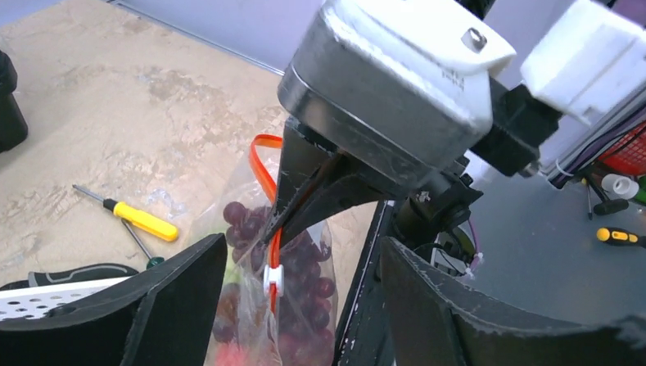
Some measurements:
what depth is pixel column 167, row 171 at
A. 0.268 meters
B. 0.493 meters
B.
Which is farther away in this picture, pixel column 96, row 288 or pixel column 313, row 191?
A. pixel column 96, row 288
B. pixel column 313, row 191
A.
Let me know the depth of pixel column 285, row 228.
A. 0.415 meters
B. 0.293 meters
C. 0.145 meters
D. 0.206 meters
D.
